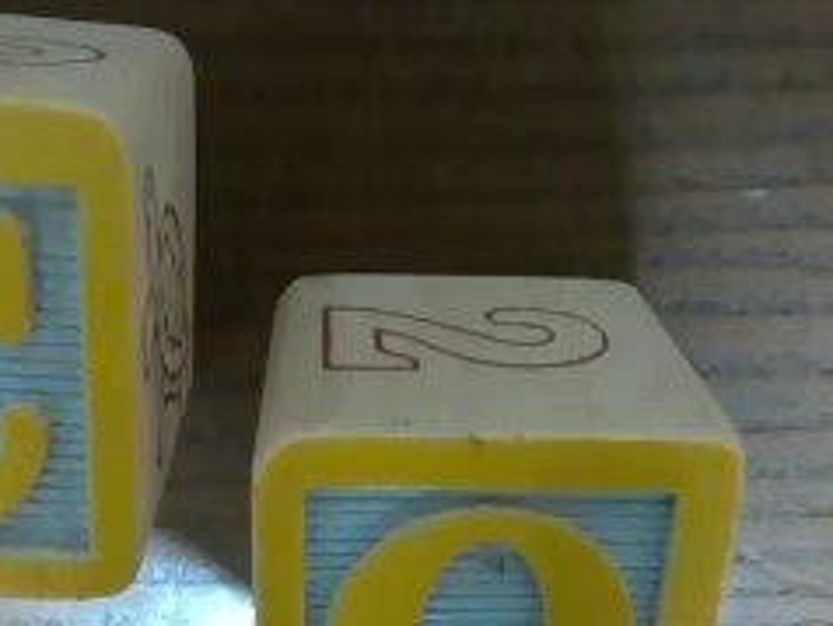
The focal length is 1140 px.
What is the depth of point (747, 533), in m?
0.106
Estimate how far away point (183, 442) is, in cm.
9.8
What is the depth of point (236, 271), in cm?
9.2
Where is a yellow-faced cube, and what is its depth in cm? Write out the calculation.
Position in the image: (495, 477)
Edges: (257, 545), (729, 545)
Size in the image = 729 - 257 = 472 px
Actual size ≈ 2.9 cm
Depth = focal length · actual size / size in the image = 1140 · 2.9 / 472 = 7.0 cm
